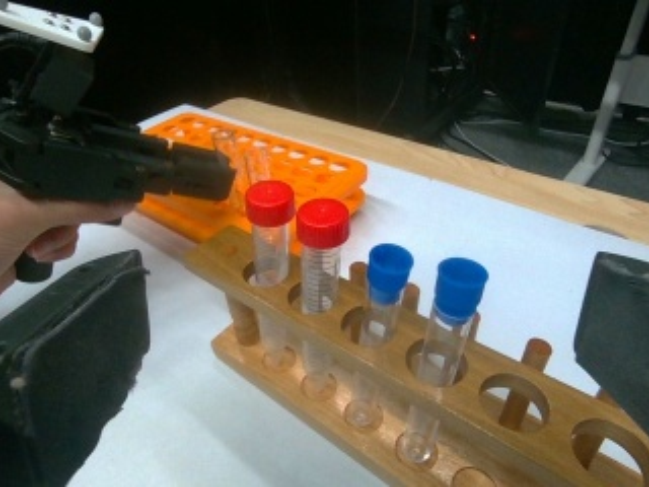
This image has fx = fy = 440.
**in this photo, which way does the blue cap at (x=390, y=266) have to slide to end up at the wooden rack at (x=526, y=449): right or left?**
Right

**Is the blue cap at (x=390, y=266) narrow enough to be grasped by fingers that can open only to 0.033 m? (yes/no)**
Yes

